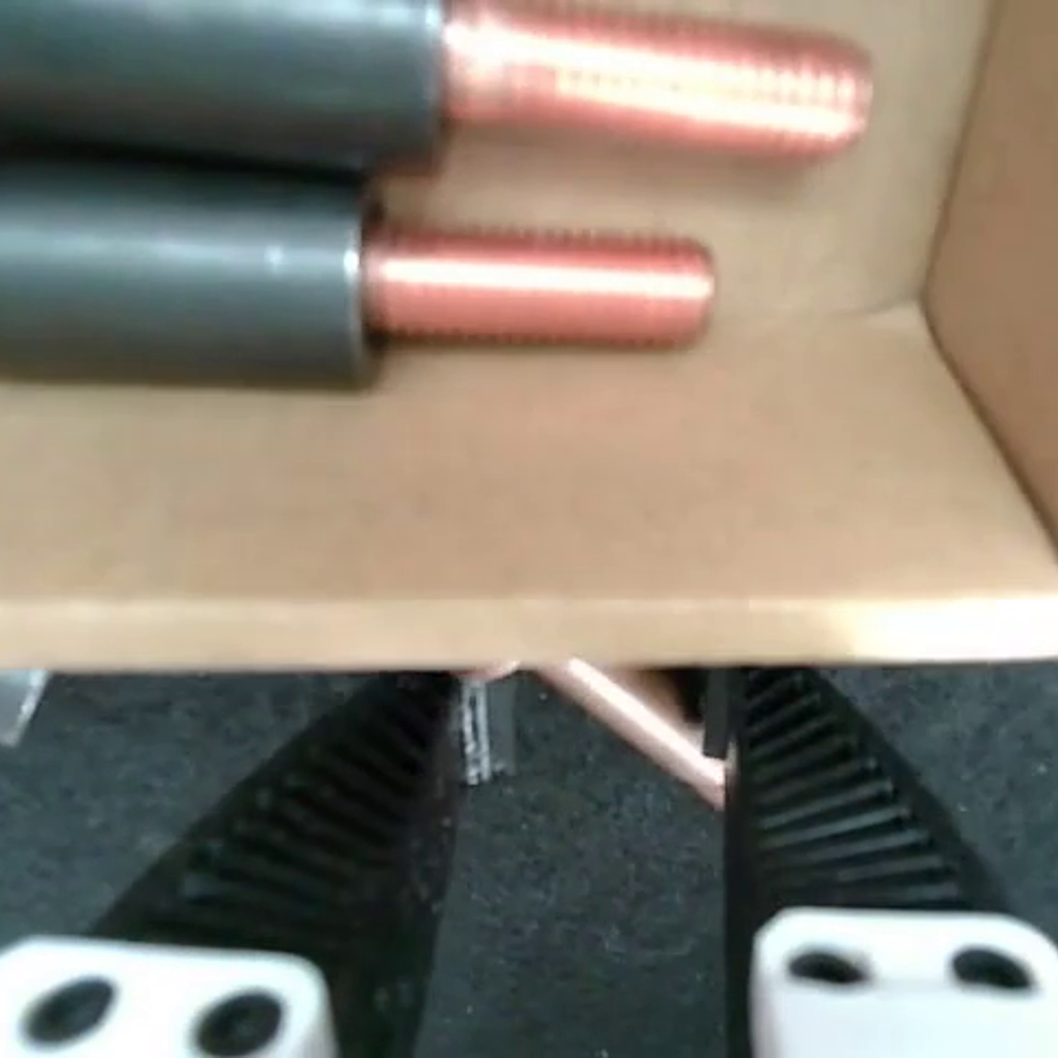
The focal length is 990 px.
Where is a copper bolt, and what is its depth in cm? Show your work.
Position in the image: (757, 89)
Edges: (443, 55), (868, 101)
Apparent span = sqrt((868 - 443)^2 + (101 - 55)^2) = 427 px
Actual span ≈ 4.2 cm
Distance = focal length * actual span / apparent span = 990 * 4.2 / 427 = 9.7 cm
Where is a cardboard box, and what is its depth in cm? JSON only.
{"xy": [909, 450], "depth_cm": 10.7}
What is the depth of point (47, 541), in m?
0.090
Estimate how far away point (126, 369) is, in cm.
9.9
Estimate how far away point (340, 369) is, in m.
0.101
